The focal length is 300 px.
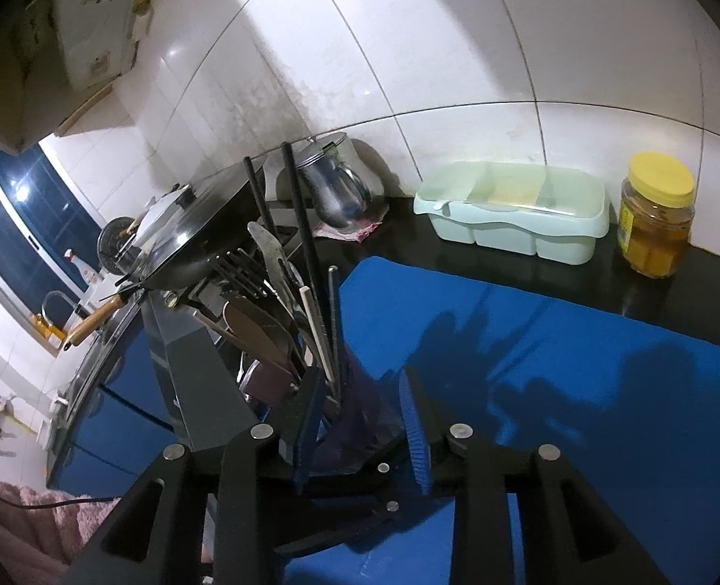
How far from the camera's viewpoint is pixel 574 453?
156 millimetres

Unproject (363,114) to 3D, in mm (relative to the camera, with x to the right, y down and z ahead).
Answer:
(5, -270, 392)

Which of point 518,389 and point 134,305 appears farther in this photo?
point 134,305

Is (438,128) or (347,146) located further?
(347,146)

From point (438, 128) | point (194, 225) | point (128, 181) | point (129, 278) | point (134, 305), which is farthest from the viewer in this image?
point (128, 181)

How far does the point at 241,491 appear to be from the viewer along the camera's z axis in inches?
2.03

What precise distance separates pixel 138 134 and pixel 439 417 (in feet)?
6.044

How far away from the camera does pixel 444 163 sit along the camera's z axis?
0.381 m

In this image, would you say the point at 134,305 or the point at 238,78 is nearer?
the point at 238,78

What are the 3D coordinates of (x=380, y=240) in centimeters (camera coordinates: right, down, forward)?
(3.0, -7.8, 44.2)

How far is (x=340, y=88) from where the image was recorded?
0.370 meters

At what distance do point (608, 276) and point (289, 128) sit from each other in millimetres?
581

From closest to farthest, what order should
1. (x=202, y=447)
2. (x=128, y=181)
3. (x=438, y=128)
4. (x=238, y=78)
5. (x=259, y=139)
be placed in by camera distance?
1. (x=202, y=447)
2. (x=438, y=128)
3. (x=238, y=78)
4. (x=259, y=139)
5. (x=128, y=181)

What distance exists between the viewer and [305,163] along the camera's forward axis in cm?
39.5

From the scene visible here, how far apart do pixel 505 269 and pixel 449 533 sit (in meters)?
0.267

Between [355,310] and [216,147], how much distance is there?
2.501 ft

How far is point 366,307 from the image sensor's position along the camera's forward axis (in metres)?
0.359

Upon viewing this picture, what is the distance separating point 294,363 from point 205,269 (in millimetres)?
352

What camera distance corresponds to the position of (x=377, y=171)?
1.575ft

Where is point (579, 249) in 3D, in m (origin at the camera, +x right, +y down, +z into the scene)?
(0.221, -0.044, 0.238)

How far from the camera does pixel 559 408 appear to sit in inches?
7.30

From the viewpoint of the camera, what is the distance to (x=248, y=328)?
0.177m

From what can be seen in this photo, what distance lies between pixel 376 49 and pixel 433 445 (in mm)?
411
